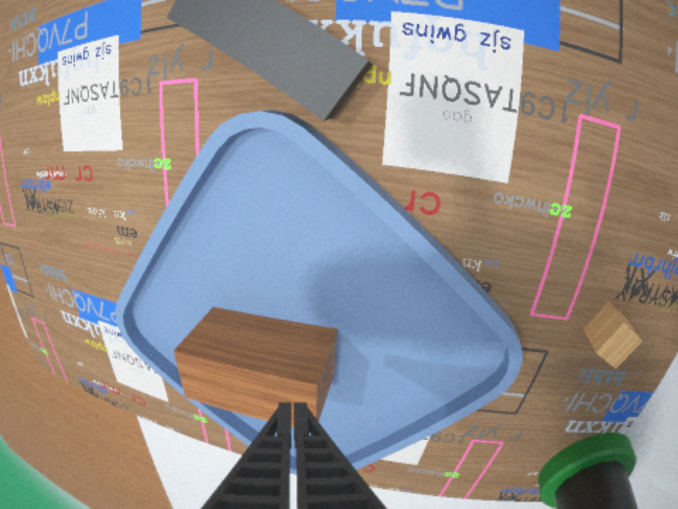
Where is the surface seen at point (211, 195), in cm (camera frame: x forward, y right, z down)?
(19.7, -7.2, -3.3)

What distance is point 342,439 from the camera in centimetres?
25.8

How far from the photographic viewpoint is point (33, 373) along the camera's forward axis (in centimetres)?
186.5

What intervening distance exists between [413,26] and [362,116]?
0.05 metres

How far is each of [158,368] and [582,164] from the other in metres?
0.31

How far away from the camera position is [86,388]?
0.33 metres

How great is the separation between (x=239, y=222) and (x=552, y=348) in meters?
0.20

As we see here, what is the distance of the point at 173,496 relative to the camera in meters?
0.40

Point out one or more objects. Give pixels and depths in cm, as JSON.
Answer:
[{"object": "block", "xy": [256, 362], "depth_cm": 18.4}, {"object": "cube", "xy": [612, 335], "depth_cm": 16.3}, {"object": "tray", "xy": [322, 273], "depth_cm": 20.4}]

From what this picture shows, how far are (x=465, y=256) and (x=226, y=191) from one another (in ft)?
0.44

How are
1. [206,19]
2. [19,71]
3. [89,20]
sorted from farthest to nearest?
[19,71] → [89,20] → [206,19]

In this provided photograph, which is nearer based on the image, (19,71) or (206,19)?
(206,19)

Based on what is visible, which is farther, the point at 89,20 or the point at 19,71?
the point at 19,71

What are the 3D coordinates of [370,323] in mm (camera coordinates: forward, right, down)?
(211, 19, 40)

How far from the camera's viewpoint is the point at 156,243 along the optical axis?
0.20m

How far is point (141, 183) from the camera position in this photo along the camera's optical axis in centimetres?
20.6

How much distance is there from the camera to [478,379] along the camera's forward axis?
0.21 meters

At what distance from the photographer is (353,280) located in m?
0.20
